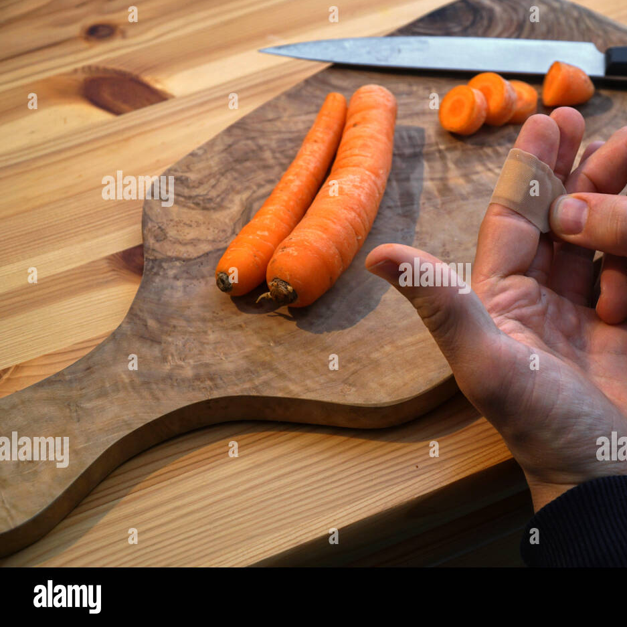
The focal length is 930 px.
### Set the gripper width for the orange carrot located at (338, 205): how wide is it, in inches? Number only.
1.3

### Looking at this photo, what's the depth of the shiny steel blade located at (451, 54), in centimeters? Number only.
55.6

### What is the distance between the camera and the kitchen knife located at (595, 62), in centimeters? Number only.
55.6

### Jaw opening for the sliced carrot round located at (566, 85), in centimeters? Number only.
2.9

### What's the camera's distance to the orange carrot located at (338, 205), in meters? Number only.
0.478

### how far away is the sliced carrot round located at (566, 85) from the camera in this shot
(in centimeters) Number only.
53.3

